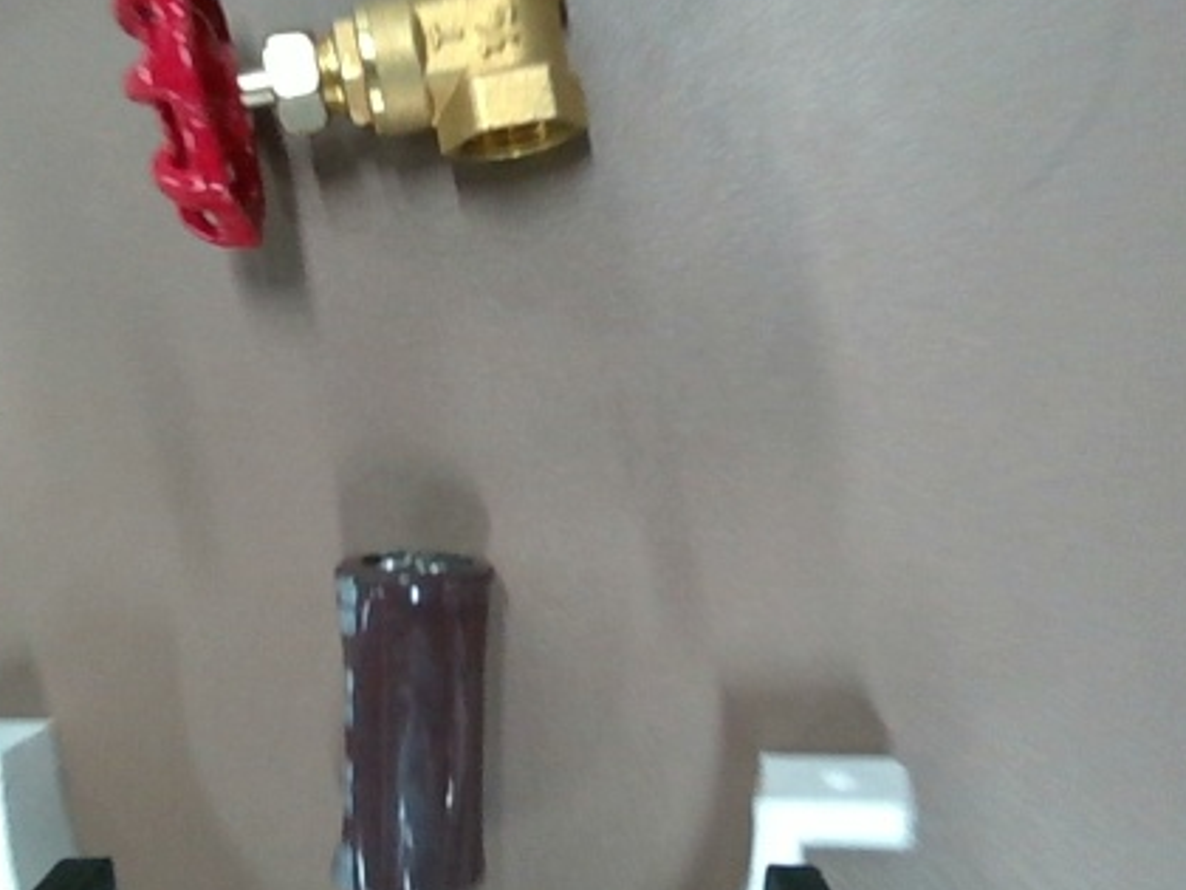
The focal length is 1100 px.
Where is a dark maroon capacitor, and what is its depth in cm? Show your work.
Position in the image: (419, 724)
Edge pixels: (347, 732), (485, 733)
Span in the image = sqrt((485 - 347)**2 + (733 - 732)**2) = 138 px
True span ~ 2.6 cm
Depth = focal length * true span / span in the image = 1100 * 2.6 / 138 = 20.7 cm
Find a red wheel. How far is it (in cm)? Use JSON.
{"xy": [187, 86], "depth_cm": 17.1}
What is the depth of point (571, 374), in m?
0.209
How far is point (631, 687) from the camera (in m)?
0.214
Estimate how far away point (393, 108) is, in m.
0.187
